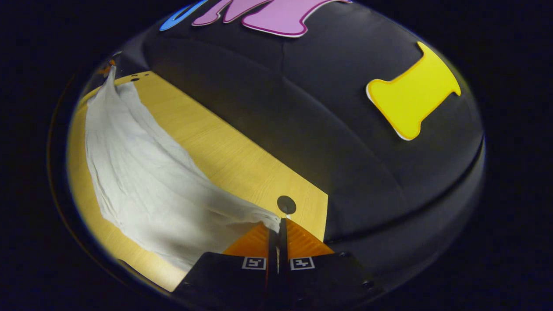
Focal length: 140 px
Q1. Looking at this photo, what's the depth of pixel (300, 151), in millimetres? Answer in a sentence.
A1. The z-distance from the camera to pixel (300, 151) is 378 millimetres.

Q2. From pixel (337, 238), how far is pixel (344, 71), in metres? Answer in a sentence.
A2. Taking depth into account, pixel (337, 238) and pixel (344, 71) are 0.595 metres apart.

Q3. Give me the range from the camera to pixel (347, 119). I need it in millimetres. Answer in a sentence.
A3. The distance from the camera to pixel (347, 119) is 237 millimetres.

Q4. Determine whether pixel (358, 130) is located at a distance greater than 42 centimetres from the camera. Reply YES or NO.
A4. NO.

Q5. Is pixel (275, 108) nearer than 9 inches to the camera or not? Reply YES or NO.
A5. NO.

